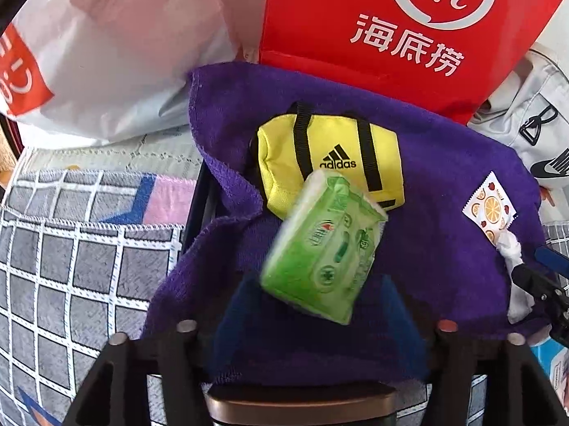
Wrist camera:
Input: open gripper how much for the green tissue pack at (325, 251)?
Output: 5.3 centimetres
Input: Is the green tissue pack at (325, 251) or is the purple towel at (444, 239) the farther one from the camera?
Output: The purple towel
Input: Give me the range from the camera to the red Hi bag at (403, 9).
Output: 12.7 centimetres
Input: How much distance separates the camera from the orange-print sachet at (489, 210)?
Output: 21.1 centimetres
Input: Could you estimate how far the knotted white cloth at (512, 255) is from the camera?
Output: 18.8 centimetres
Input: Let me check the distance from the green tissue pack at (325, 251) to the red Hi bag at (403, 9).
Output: 17.1 centimetres
